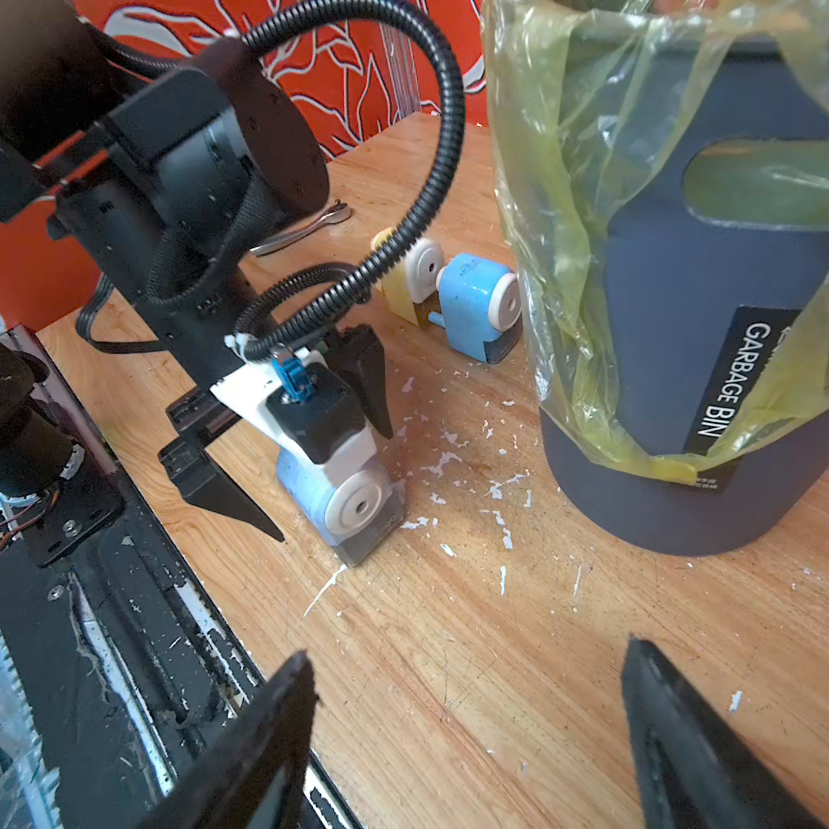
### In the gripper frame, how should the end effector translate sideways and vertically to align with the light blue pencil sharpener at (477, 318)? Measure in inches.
Right 0.1in / down 1.4in.

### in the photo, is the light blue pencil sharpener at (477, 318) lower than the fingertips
No.

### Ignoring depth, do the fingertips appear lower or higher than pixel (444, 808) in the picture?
Higher.

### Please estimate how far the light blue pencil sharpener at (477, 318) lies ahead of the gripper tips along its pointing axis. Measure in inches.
13.7in.

